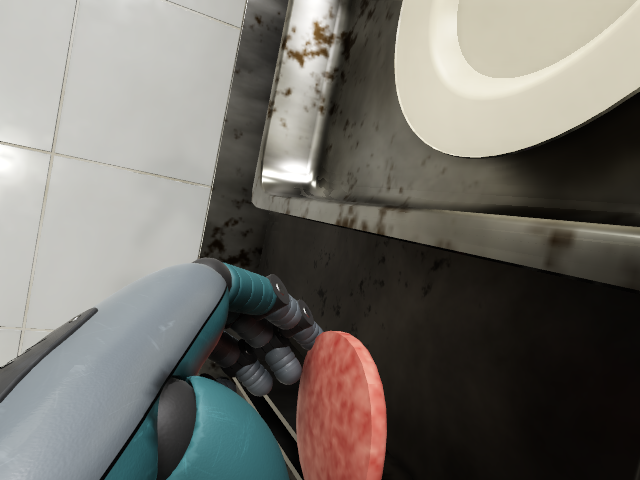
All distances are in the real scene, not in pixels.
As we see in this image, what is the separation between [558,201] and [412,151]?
0.421 ft

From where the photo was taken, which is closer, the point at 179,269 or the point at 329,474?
the point at 179,269

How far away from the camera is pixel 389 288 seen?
29.8 cm

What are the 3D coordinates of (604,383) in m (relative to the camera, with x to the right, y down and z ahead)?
(0.110, 0.055, 0.158)

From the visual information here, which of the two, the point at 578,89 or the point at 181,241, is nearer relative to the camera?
the point at 578,89

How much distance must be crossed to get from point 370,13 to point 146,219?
617mm

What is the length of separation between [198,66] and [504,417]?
84.5 cm

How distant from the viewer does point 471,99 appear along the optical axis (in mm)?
222

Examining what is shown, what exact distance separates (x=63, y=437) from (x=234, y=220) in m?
0.54

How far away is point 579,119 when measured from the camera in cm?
15.9

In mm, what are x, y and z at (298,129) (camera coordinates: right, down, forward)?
(-24, -123, 453)

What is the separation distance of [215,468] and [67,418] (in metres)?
0.03

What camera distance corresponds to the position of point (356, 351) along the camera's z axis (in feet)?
0.55

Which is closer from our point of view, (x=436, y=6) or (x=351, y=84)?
(x=436, y=6)

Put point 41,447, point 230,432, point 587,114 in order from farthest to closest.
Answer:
point 587,114 > point 230,432 > point 41,447

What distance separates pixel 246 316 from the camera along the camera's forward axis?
0.19 meters

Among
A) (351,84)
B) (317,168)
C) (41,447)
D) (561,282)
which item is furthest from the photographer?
(317,168)

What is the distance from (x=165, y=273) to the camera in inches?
4.79

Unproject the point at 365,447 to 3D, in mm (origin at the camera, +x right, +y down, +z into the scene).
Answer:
(17, 76, 150)

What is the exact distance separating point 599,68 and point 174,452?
191 millimetres

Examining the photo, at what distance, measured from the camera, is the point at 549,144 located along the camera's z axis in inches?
7.71

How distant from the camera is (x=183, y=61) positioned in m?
0.82

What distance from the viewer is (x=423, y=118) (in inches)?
10.04
